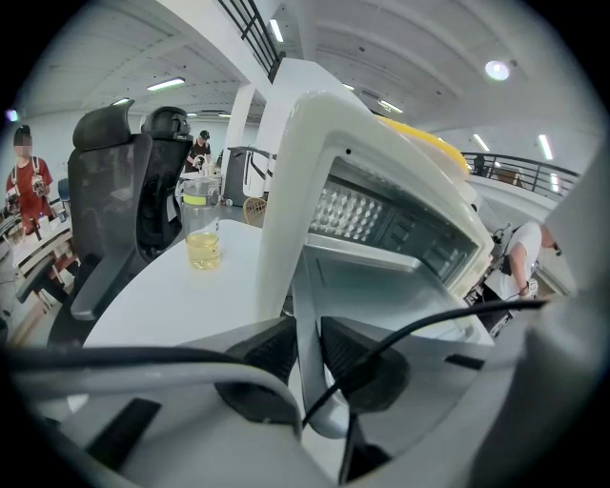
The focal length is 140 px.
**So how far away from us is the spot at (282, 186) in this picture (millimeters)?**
71 millimetres

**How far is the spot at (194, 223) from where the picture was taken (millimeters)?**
209 millimetres

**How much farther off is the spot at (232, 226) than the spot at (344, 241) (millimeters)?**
237 millimetres

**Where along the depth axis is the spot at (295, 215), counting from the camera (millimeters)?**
81 millimetres

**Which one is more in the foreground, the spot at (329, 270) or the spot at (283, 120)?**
the spot at (329, 270)

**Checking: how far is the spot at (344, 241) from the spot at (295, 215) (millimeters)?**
136 millimetres

